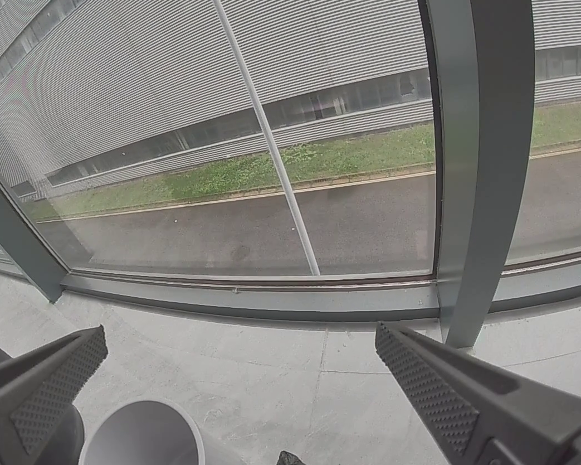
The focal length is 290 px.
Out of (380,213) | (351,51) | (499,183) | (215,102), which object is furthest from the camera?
(380,213)

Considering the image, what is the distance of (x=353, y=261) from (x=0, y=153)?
116.8cm

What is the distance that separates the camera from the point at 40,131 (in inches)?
22.22

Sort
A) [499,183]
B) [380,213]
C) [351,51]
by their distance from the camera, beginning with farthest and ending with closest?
[380,213], [351,51], [499,183]

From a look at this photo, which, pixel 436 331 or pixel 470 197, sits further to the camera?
pixel 436 331

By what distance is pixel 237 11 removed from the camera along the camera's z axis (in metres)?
0.347

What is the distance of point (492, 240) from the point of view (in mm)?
358

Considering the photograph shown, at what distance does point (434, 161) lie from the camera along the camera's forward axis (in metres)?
0.471

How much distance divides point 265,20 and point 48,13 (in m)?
0.471

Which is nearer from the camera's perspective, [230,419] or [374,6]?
[374,6]

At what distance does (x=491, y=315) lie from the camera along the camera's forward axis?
1.948 ft

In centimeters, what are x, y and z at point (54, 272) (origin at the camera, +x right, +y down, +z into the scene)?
(-98.2, 21.1, 98.2)

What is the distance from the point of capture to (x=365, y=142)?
0.471 meters

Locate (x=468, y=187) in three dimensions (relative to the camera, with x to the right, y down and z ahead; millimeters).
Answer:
(227, -49, 343)

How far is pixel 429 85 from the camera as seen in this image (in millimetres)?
386

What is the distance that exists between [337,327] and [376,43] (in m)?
0.589

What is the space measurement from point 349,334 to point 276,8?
662mm

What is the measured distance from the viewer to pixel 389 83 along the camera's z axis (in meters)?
0.396

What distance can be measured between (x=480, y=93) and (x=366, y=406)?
56.9 centimetres

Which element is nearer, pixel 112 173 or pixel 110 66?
pixel 110 66

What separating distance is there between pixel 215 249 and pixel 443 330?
1.835 feet

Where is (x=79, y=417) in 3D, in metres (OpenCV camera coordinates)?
(-0.536, 0.533, 0.598)

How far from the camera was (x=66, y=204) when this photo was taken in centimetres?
74.8
